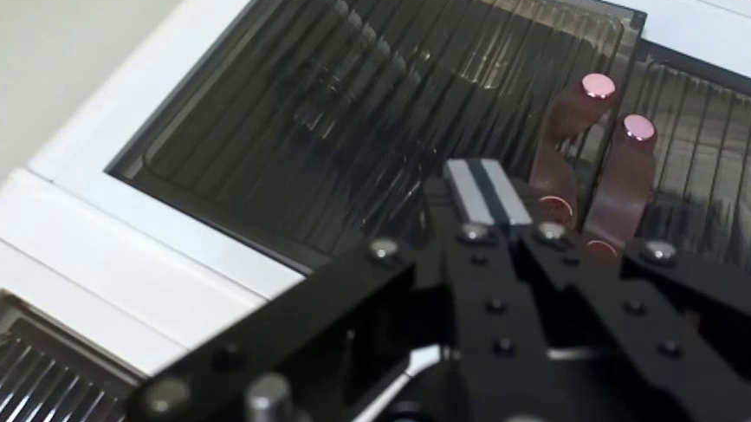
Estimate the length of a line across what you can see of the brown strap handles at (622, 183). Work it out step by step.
Real size ≈ 2.1 cm
Edge pixels: (600, 177), (649, 192)
Size in pixels = √((649 − 600)² + (192 − 177)²) = 51 px
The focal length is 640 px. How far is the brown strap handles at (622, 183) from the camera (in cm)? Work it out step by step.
Distance = focal length × real size / size in pixels = 640 × 2.1 / 51 = 26.4 cm
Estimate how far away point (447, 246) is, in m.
0.12
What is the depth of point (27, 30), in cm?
76.1
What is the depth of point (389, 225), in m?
0.28
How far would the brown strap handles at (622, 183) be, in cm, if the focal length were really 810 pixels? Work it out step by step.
Distance = focal length × real size / size in pixels = 810 × 2.1 / 51 = 33.4 cm
